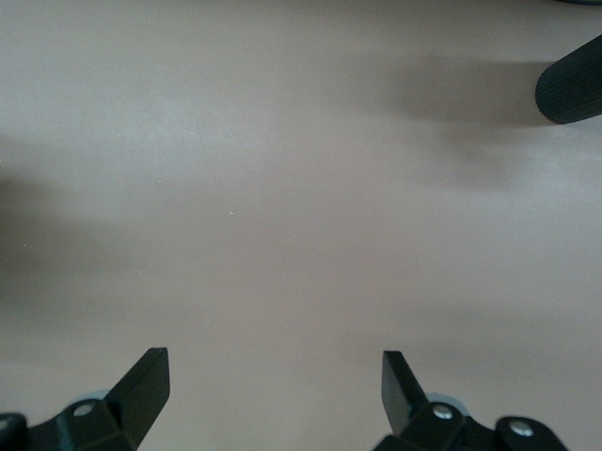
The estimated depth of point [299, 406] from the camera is 61.4 cm.
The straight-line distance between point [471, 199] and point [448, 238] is 7.1 cm.
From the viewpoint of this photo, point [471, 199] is 57.4 cm away.
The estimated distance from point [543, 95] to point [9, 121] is 85.2 cm.
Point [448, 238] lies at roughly 58.1 cm from the camera.
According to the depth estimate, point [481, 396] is 59.6 cm from the camera.
